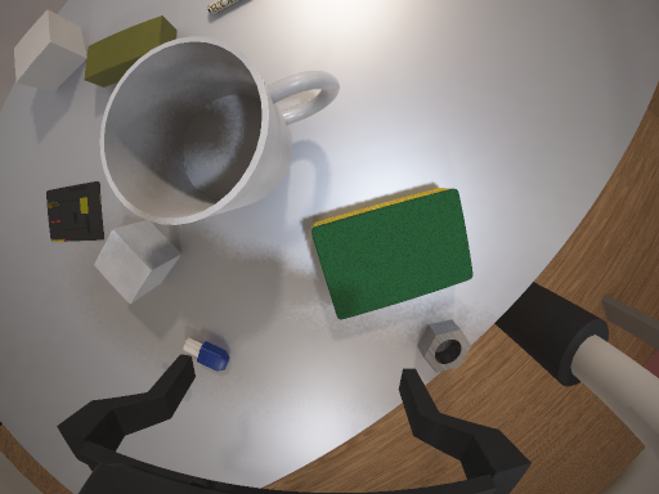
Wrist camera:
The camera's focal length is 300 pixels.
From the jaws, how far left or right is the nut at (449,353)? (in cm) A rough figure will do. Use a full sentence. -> The horizontal offset in the image from the tool tip to the nut at (449,353) is 12 cm to the right.
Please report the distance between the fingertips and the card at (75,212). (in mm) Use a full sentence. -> The gap from the gripper tips to the card at (75,212) is around 263 mm.
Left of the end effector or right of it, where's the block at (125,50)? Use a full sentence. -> To reach the block at (125,50), the hand has to go left.
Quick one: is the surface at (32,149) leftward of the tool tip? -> Yes
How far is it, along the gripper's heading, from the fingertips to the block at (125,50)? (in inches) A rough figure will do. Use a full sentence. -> The forward offset of the block at (125,50) from the gripper's fingertips along the gripper's axis is 4 in.
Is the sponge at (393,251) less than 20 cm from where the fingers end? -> Yes
